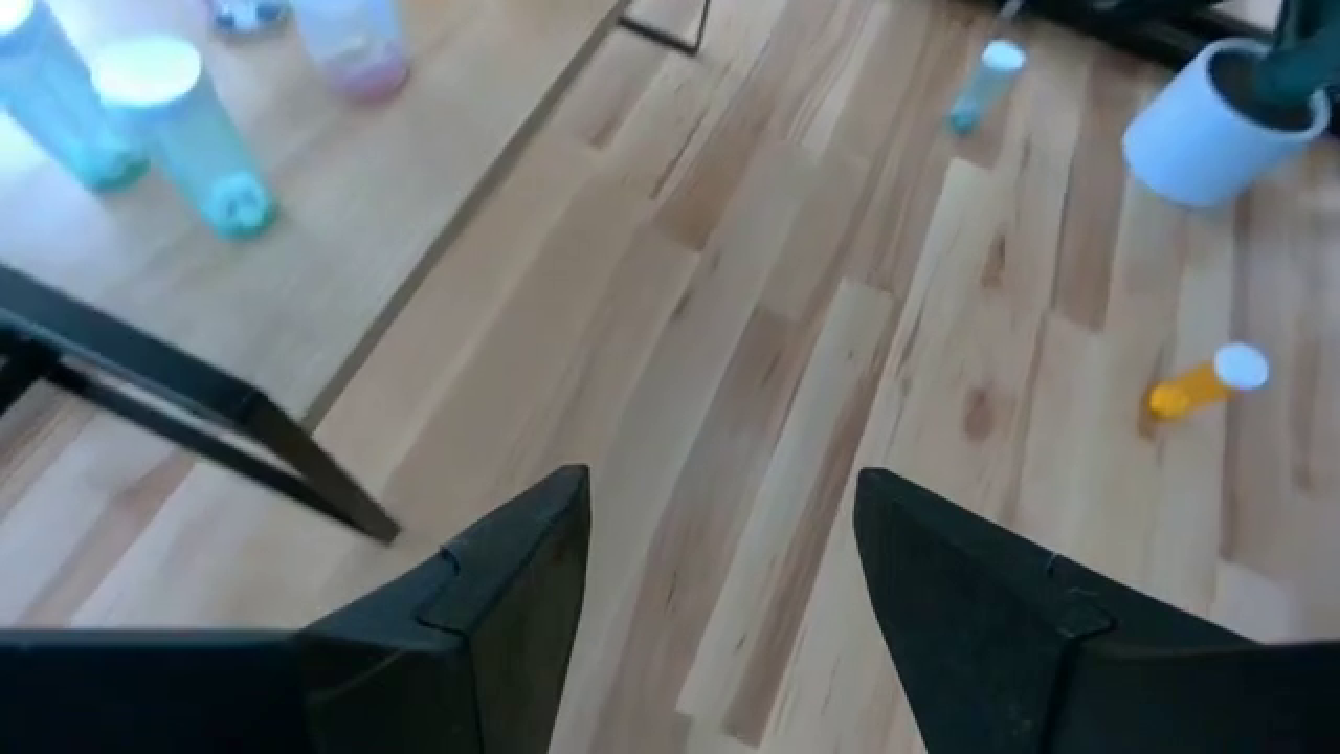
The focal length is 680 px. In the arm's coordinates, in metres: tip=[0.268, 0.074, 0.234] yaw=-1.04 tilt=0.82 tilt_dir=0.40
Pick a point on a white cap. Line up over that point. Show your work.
White cap: pixel (1240, 359)
Spot straight below the gripper: (627, 646)
Offset right in the picture ≈ 0.341 m
Offset up in the picture ≈ 0.151 m
Picture right, in the arm's axes = (cos(yaw), sin(yaw)) = (cos(-1.04), sin(-1.04)) = (0.506, -0.862)
Picture up, in the arm's axes = (-sin(yaw), cos(yaw)) = (0.862, 0.506)
Move = offset right * picture right + offset up * picture up = 0.341 * (0.506, -0.862) + 0.151 * (0.862, 0.506) = (0.303, -0.218) m
New position = tip + move = (0.268, 0.074) + (0.303, -0.218) = (0.571, -0.144) m
Distance to move = sqrt(0.303^2 + (-0.218)^2) = 0.373 m
Already lined up (within 0.02 m)? 0.373 >= 0.02, so no
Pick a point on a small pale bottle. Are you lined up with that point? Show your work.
Small pale bottle: pixel (151, 80)
Spot straight below the gripper: (627, 646)
Offset right in the picture ≈ -0.147 m
Offset up in the picture ≈ 0.120 m
Picture right, in the arm's axes = (cos(yaw), sin(yaw)) = (cos(-1.04), sin(-1.04)) = (0.506, -0.862)
Picture up, in the arm's axes = (-sin(yaw), cos(yaw)) = (0.862, 0.506)
Move = offset right * picture right + offset up * picture up = -0.147 * (0.506, -0.862) + 0.120 * (0.862, 0.506) = (0.029, 0.187) m
New position = tip + move = (0.268, 0.074) + (0.029, 0.187) = (0.297, 0.261) m
Distance to move = sqrt(0.029^2 + 0.187^2) = 0.189 m
Lined up (within 0.02 m)? 0.189 >= 0.02, so no
